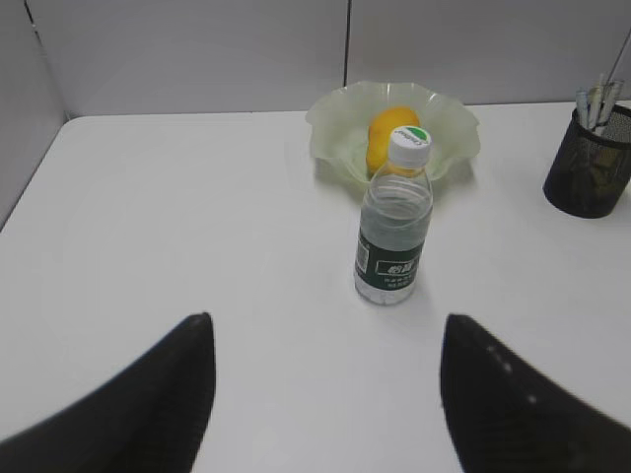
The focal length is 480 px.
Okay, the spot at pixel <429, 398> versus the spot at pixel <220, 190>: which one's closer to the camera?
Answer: The spot at pixel <429, 398>
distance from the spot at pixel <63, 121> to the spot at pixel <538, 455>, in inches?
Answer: Approximately 28.8 in
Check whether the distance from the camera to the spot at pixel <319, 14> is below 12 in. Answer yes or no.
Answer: No
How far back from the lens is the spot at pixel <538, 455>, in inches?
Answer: Approximately 2.8 in
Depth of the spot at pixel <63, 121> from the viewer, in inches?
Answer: Approximately 26.5 in
